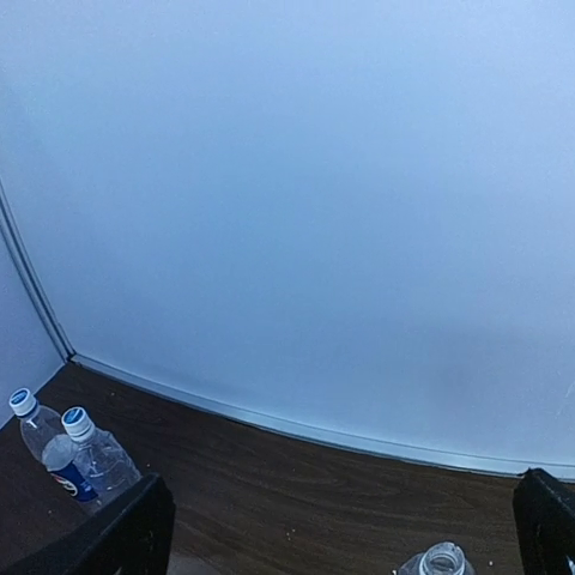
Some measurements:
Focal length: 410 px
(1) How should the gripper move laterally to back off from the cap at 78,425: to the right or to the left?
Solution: Right.
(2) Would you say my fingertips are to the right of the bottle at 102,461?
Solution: Yes.
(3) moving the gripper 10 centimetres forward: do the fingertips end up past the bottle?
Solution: No.
